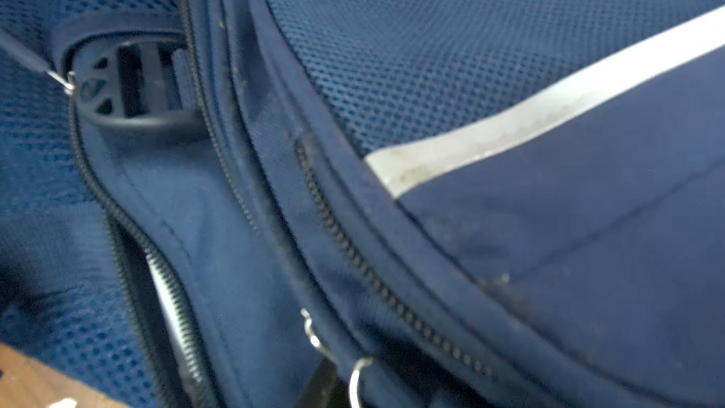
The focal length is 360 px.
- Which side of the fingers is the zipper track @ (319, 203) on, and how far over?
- left: 0.015m
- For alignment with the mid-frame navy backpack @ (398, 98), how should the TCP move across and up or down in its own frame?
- right: 0.002m / up: 0.064m
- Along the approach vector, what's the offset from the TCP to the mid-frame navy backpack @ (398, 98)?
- 0.012m
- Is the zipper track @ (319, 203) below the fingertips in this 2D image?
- no
